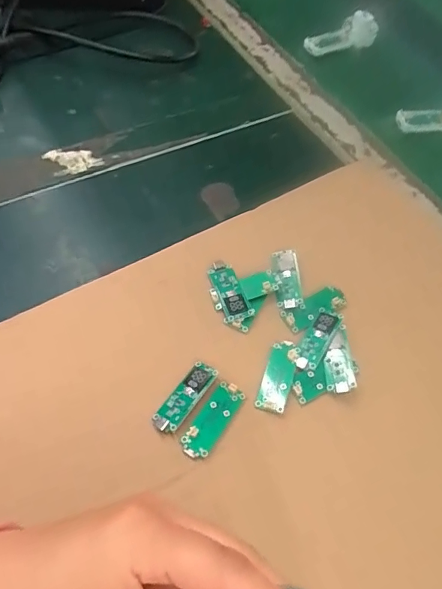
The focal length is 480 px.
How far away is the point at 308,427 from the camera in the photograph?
1.005 ft

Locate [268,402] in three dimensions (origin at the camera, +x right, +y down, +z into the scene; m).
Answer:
(0.031, 0.069, 0.305)

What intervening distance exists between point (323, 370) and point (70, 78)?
37.0cm

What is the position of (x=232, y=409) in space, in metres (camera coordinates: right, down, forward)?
(0.008, 0.073, 0.303)

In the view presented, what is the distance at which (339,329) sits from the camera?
329 mm

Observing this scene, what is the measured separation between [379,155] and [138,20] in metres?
0.299

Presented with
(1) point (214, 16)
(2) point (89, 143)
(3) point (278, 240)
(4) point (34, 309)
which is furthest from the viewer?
(1) point (214, 16)

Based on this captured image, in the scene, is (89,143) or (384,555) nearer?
(384,555)

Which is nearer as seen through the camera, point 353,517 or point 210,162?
point 353,517

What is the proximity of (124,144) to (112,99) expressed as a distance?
2.73 inches

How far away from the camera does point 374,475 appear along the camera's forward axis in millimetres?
309

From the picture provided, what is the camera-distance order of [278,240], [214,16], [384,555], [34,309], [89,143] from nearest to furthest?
[384,555]
[34,309]
[278,240]
[89,143]
[214,16]

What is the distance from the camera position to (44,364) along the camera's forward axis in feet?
1.031

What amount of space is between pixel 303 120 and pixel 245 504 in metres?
0.357

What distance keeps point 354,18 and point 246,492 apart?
514mm

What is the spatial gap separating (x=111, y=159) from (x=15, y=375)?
20.8 centimetres

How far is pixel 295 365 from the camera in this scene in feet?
1.044

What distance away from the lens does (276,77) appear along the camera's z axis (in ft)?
1.651

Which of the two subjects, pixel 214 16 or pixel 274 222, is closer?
pixel 274 222

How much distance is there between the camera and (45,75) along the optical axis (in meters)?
0.463

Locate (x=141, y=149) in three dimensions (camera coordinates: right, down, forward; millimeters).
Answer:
(-71, -131, 429)

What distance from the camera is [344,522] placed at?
0.291 metres

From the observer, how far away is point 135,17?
51.9 centimetres
